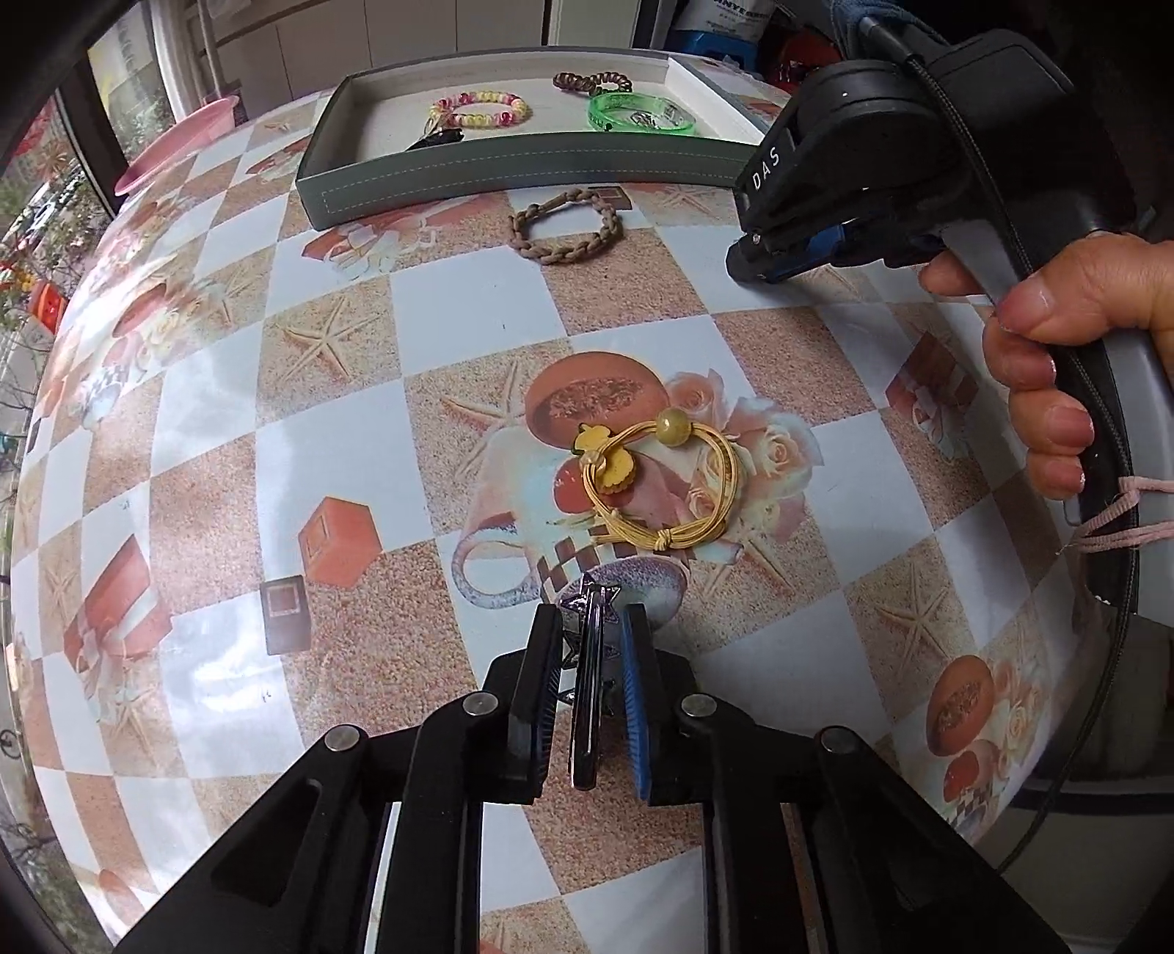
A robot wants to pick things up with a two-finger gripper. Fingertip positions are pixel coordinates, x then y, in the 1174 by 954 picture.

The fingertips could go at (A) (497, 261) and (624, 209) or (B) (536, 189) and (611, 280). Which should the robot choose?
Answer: A

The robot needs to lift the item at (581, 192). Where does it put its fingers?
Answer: [[486, 217], [642, 249]]

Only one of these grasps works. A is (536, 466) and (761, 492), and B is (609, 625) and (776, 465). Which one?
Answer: A

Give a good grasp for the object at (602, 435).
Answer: [[558, 481], [745, 479]]

